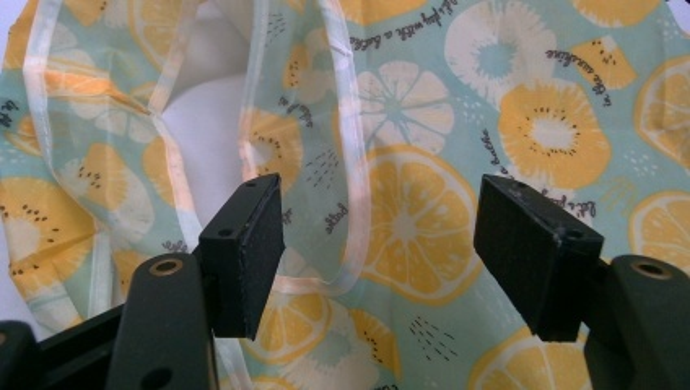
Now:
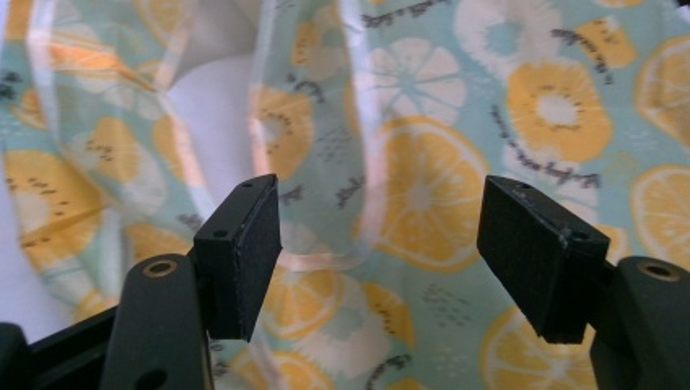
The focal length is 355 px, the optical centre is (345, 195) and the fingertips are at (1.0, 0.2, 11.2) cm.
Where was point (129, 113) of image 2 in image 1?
[121, 137]
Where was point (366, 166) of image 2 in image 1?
[352, 194]
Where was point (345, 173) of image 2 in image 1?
[334, 197]
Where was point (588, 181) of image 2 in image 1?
[583, 209]
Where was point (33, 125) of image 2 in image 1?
[28, 152]
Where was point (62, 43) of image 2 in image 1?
[58, 69]
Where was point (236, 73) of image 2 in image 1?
[230, 94]
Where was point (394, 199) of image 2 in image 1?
[381, 227]
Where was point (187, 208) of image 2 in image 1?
[174, 234]
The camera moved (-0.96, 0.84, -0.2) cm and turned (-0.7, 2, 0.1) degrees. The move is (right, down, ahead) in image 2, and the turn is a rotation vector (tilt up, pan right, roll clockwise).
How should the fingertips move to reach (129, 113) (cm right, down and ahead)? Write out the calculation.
Match in image 1: (121, 137)
Lens distortion: small
With the camera's turn undone = (121, 137) rotated by (0.7, -2, -0.1) degrees = (103, 132)
Shift in x = 103 − 129 = -26 px
Pixels from centre = 103 − 345 = -242 px
Depth = (focal length × move right − pixels from centre × move ahead) / shift = (355 × (-0.96) − (-242) × (-0.2)) / (-26) = (-340.8 − 48.4) / (-26) = -389.2 / (-26) = 15.0 cm
Right of the camera = (x − centre x) × depth / focal length = (129 − 345) × 15.0 / 355 = -9.1 cm
Down from the camera = (y − centre y) × depth / focal length = (113 − 195) × 15.0 / 355 = -3.5 cm
From the fingertips = (right, down, depth) − fingertips = (-9.1, -3.5, 15.0) − (1.0, 0.2, 11.2) = (-10.1, -3.7, 3.8) cm
Would the fingertips close on that exact spot? no
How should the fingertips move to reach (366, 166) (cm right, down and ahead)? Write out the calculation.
Match in image 1: (352, 194)
Lens distortion: small
With the camera's turn undone = (352, 194) rotated by (0.7, -2, -0.1) degrees = (340, 190)
Shift in x = 340 − 366 = -26 px
Pixels from centre = 340 − 345 = -5 px
Depth = (focal length × move right − pixels from centre × move ahead) / shift = (355 × (-0.96) − (-5) × (-0.2)) / (-26) = (-340.8 − 1) / (-26) = -341.8 / (-26) = 13.1 cm
Right of the camera = (x − centre x) × depth / focal length = (366 − 345) × 13.1 / 355 = 0.8 cm
Down from the camera = (y − centre y) × depth / focal length = (166 − 195) × 13.1 / 355 = -1.1 cm
From the fingertips = (right, down, depth) − fingertips = (0.8, -1.1, 13.1) − (1.0, 0.2, 11.2) = (-0.2, -1.3, 1.9) cm
Would the fingertips close on that exact spot? no
